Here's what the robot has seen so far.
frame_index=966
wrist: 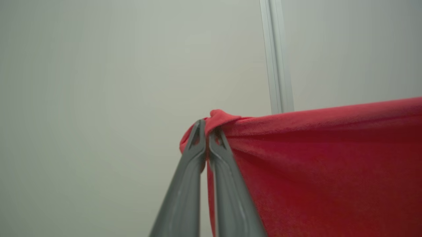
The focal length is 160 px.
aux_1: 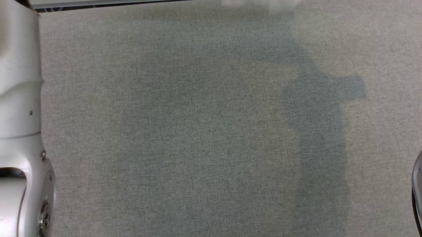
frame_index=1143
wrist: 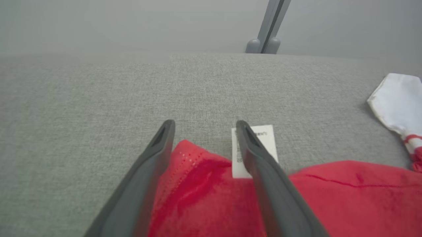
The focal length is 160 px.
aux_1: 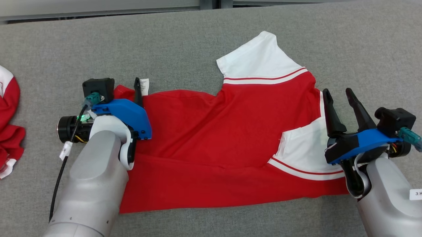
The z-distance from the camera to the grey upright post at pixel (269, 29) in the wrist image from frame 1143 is 18.3 in.
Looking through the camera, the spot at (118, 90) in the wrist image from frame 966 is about 18.0 in away.
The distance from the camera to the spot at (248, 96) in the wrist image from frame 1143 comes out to 6.4 in.
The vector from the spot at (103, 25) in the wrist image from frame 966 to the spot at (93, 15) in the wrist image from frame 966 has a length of 1.7 in.
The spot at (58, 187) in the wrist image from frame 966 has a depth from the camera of 16.1 in.
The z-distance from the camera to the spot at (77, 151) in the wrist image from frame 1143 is 4.5 in.
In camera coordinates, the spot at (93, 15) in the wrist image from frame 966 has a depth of 18.5 in.
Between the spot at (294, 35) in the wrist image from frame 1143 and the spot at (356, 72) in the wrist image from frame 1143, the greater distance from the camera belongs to the spot at (294, 35) in the wrist image from frame 1143.
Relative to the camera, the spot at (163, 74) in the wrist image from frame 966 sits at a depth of 18.7 in.
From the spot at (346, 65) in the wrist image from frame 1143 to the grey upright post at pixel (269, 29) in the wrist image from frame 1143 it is 11.9 in.
